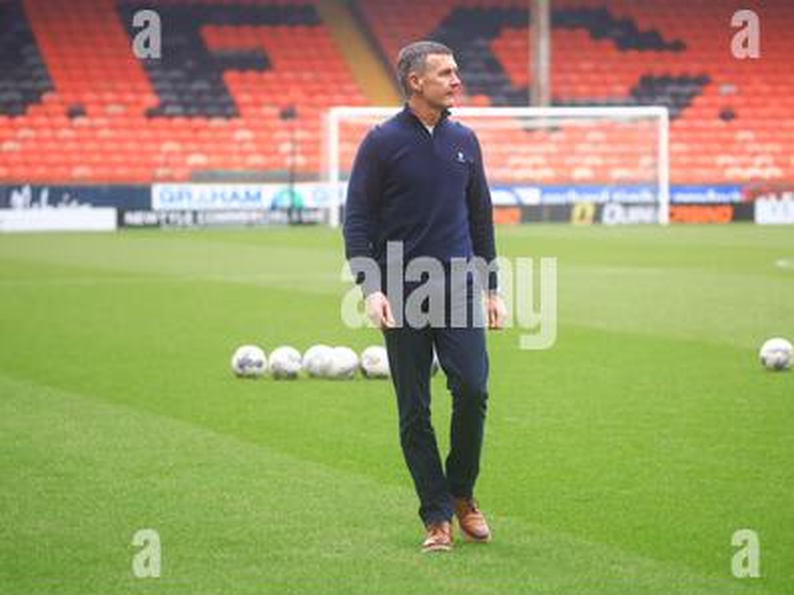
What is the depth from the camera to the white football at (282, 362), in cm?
1540.6
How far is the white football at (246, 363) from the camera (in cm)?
1546.1
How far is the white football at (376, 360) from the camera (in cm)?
1540.6
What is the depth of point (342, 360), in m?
15.29
